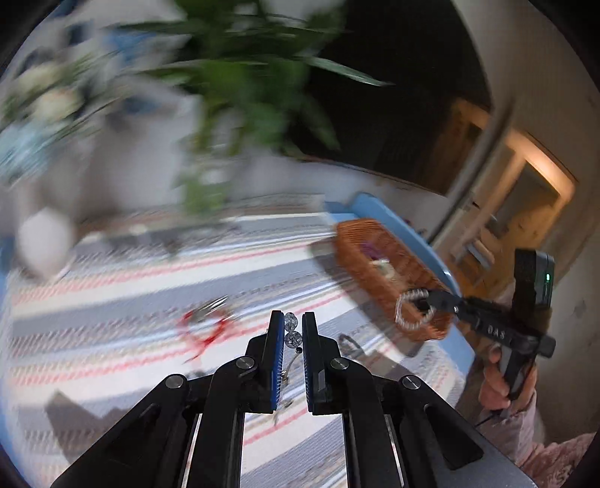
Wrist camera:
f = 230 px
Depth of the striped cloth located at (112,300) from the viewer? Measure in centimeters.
About 22.9 cm
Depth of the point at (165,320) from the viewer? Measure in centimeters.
About 24.9 cm
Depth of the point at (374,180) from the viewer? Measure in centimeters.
About 69.9 cm
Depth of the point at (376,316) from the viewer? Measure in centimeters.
About 39.0 cm
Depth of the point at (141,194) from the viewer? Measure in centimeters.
About 33.9 cm
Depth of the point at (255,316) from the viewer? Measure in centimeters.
About 30.7 cm
